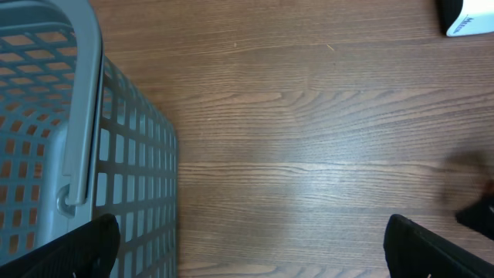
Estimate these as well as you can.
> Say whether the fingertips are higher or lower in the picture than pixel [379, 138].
The fingertips are lower in the picture.
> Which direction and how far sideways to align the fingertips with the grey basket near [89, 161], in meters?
0.102 meters to the left to line up with the grey basket near [89, 161].
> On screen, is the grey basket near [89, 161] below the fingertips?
No.
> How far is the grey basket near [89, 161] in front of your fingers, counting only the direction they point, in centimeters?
6.7 centimeters or so.
